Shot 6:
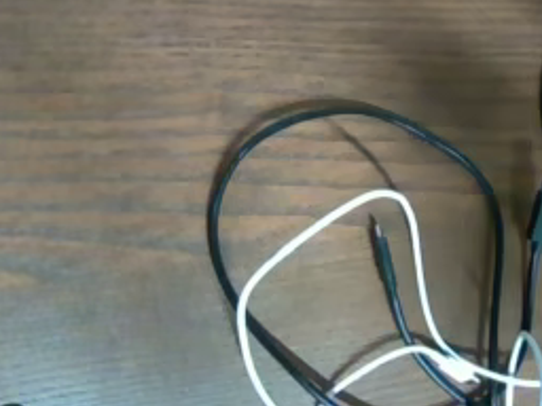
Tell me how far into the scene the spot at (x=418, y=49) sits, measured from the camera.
Approximately 365 mm
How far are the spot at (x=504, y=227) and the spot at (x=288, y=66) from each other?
Approximately 148 mm
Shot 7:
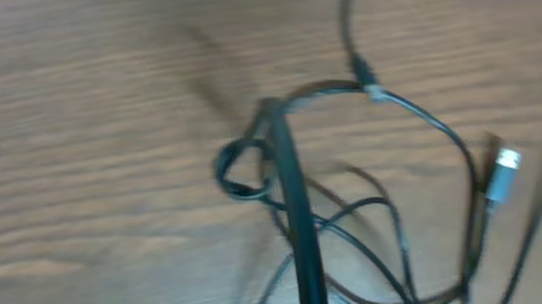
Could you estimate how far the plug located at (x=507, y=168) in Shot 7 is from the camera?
Approximately 326 mm
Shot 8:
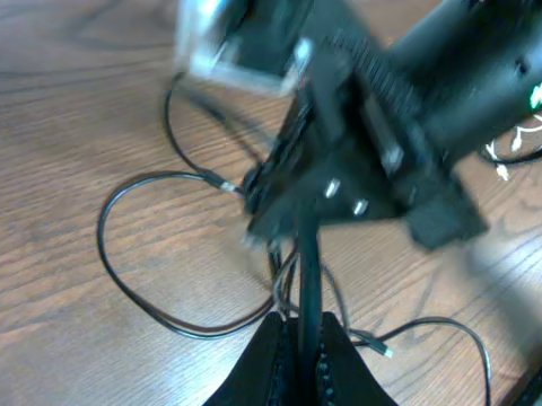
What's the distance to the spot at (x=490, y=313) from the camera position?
Approximately 483 mm
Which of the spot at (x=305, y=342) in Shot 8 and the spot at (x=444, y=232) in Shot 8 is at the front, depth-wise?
The spot at (x=305, y=342) in Shot 8
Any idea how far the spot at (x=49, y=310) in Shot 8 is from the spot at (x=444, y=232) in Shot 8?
Approximately 328 mm
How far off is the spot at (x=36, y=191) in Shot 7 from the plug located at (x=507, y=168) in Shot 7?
Approximately 334 mm
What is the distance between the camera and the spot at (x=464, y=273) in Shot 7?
Approximately 334 mm
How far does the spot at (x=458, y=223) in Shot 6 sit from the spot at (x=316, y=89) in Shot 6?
Approximately 105 mm
